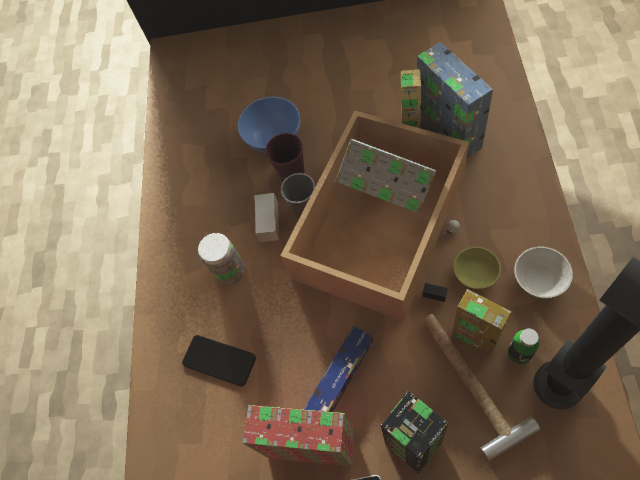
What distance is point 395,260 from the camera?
4.242ft

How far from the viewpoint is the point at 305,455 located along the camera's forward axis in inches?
40.82

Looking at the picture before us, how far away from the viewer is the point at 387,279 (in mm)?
1276

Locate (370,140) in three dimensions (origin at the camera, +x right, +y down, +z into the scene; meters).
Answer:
(0.117, -0.230, 1.394)

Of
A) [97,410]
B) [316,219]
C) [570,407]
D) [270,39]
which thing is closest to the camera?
[570,407]

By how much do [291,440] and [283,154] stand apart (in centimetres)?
68.0

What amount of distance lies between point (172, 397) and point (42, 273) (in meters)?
1.40

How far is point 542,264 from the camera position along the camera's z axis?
1241 millimetres

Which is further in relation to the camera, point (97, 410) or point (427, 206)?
point (97, 410)

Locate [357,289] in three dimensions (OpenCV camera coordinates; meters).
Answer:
(0.073, 0.097, 1.182)

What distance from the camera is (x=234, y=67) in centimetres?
160.4

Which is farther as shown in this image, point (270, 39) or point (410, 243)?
point (270, 39)

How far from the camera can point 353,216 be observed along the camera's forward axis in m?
1.35

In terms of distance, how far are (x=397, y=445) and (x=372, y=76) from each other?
0.93 meters

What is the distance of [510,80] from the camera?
4.811 feet

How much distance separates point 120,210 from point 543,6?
79.14 inches

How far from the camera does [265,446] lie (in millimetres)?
979
